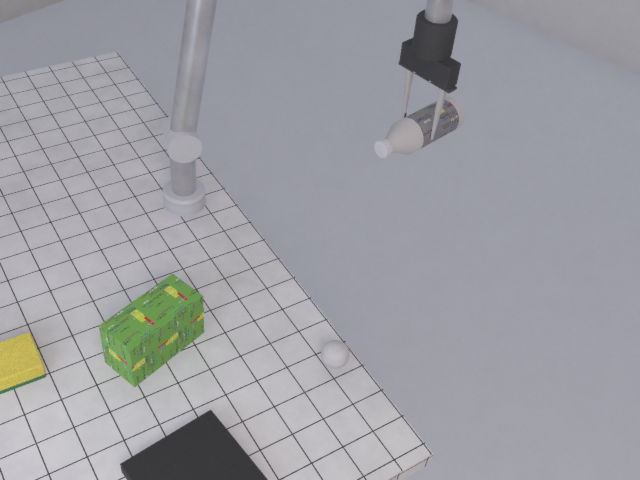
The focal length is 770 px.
> Give me the range from the camera to the box at (152, 329). Report lengths in cm. A rough figure will do.
99 cm.
> Tell me the distance from the viewpoint to the ball at (335, 354). Report lengths in cm. A rough figure will do.
105 cm.
> How much extra distance from the camera does point (366, 254) have compared with point (64, 302), in cm? A rough figure will do.
138 cm.
> Range to the bottle at (420, 129), in cm? A rough figure will do.
130 cm.
> Need the closer of point (396, 101) and point (151, 338) to the camera.
Point (151, 338).
> Please tell me the depth of point (331, 361) as seen from the camera. Report lengths in cm. A rough figure will do.
105 cm.
> Tell me how far into the scene point (444, 110) sits, measured from the camera. Report lengths in cm. A rough figure will do.
133 cm.
